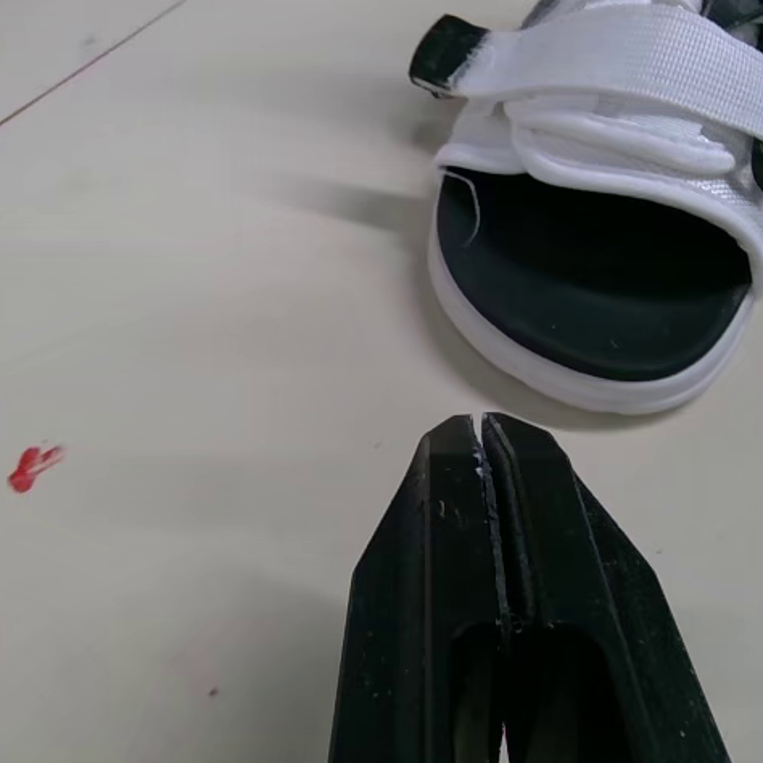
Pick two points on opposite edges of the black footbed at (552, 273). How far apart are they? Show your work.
True span ~ 7.8 cm
Edge pixels: (441, 250), (734, 313)
Apparent span = sqrt((734 - 441)**2 + (313 - 250)**2) = 300 px
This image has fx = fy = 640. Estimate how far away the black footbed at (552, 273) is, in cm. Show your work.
Distance from the camera = focal length * true span / apparent span = 640 * 7.8 / 300 = 16.6 cm
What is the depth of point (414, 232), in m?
0.20
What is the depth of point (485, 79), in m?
0.18
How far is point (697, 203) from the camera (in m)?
0.15
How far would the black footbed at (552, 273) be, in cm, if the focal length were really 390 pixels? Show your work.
Distance from the camera = focal length * true span / apparent span = 390 * 7.8 / 300 = 10.1 cm
